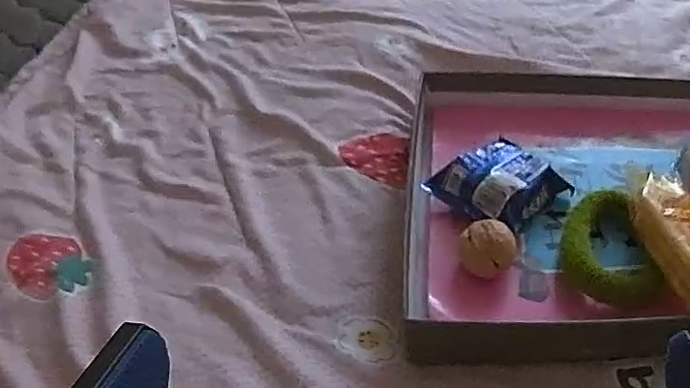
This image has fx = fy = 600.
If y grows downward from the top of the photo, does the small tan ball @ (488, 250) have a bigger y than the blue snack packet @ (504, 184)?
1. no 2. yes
2
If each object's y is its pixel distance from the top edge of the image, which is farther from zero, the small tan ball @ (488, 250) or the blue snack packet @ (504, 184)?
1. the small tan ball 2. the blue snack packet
1
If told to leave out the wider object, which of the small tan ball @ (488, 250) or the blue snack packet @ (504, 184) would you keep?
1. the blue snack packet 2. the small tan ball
2
